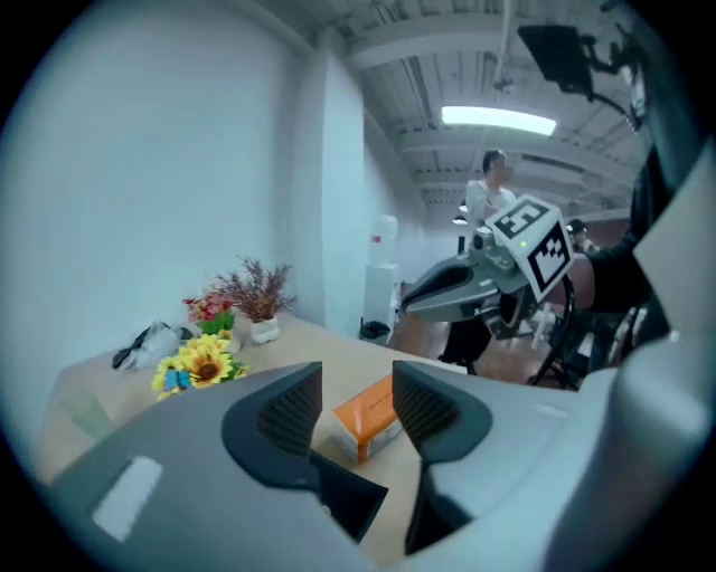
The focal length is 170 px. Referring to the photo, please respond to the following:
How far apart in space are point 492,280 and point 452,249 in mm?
5099

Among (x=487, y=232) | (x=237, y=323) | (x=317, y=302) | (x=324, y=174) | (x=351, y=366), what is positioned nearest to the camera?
(x=487, y=232)

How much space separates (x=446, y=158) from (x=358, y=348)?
13.796ft

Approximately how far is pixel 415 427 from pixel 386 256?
5.122 ft

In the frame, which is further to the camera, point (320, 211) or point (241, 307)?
point (320, 211)

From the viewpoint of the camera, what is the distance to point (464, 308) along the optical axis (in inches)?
6.14

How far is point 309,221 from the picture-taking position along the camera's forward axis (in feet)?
3.107

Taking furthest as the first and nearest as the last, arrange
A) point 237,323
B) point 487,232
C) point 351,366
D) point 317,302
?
point 317,302 → point 237,323 → point 351,366 → point 487,232

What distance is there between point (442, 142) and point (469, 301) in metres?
3.300

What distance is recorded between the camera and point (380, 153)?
2.017m

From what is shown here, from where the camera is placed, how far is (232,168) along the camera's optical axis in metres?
0.603

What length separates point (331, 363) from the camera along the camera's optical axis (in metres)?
0.444

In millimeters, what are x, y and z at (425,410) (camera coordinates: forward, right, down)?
(61, 30, 56)

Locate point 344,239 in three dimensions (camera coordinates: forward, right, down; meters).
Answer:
(1.123, -0.097, -0.297)

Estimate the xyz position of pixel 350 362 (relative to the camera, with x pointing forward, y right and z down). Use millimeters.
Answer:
(455, -22, 228)

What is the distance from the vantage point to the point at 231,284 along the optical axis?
1.449 feet

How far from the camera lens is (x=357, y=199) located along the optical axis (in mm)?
1189

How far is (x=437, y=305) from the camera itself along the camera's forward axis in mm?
163

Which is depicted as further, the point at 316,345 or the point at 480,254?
the point at 316,345

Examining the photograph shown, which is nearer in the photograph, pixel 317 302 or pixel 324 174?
pixel 324 174

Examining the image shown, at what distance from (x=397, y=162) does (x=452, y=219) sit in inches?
101.67

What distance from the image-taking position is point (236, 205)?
0.681m

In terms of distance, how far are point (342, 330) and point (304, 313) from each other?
1.118 feet
